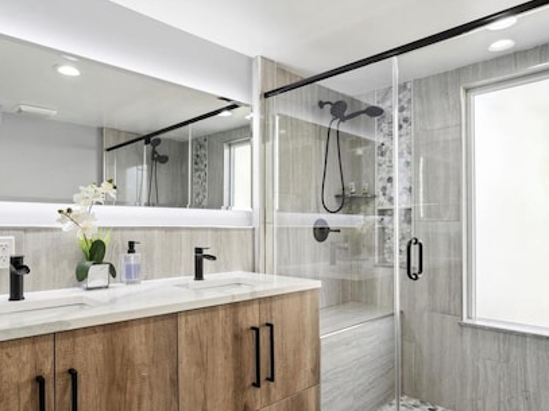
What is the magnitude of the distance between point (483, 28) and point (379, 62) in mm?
499

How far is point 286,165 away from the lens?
2607 millimetres

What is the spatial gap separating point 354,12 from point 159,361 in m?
1.99

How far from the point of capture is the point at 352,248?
245 centimetres

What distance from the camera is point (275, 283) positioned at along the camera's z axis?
196 cm

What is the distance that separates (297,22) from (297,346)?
1.77 metres

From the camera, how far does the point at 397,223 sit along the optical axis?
2.16 meters

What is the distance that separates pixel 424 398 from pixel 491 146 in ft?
4.94

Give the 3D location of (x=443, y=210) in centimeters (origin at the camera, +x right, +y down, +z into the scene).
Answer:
(93, 3, 214)

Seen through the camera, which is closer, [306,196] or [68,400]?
[68,400]

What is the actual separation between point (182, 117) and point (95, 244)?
90 centimetres

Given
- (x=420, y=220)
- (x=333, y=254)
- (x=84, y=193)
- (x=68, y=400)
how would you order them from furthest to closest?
(x=333, y=254) → (x=420, y=220) → (x=84, y=193) → (x=68, y=400)

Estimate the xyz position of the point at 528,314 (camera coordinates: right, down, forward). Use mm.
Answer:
(1379, 599, 2086)

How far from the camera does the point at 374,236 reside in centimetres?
232

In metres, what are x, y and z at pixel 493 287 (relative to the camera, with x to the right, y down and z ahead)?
(1.26, 0.48, 2.22)

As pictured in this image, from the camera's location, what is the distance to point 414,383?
2232 mm

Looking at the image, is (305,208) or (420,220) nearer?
(420,220)

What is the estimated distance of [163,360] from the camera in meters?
1.35

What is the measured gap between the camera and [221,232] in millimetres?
2341

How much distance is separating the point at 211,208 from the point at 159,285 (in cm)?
62

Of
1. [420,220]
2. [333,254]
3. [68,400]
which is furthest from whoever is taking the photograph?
[333,254]

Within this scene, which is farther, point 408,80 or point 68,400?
point 408,80

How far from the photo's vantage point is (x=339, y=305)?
2.44 metres
